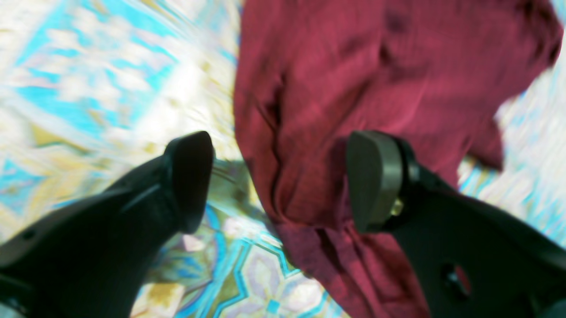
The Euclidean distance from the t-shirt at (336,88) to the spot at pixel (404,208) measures 10 centimeters.
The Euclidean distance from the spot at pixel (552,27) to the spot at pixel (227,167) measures 31 centimeters.
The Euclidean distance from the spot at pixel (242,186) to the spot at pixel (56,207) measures 11 centimeters.
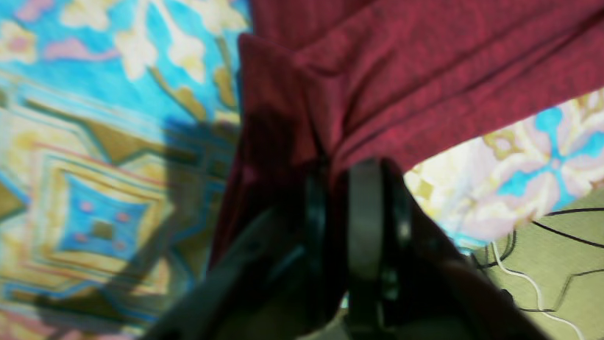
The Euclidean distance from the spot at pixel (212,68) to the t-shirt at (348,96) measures 5 centimeters.
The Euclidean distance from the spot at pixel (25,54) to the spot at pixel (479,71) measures 16 centimeters.
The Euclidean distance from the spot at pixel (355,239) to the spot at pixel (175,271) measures 11 centimeters.
